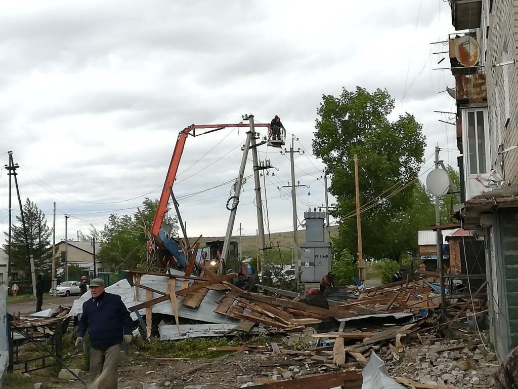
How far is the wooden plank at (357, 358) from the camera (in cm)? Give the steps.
Edges: (348, 351), (363, 366)
True span ≈ 39.4 cm
Span in the image = √((363 - 348)² + (366 - 351)²) = 21 px
Focal length ≈ 620 px
Depth = focal length × true span / span in the image = 620 × 39.4 / 21 = 1163.2 cm
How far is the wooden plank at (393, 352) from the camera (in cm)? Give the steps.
Edges: (393, 345), (396, 360)
True span ≈ 30.2 cm
Span in the image = √((396 - 393)² + (360 - 345)²) = 15 px
Depth = focal length × true span / span in the image = 620 × 30.2 / 15 = 1248.3 cm
